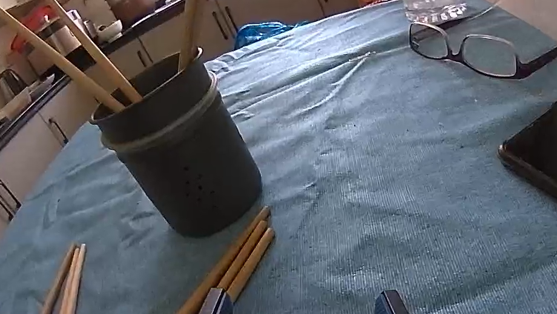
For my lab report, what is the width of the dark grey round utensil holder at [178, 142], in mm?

70

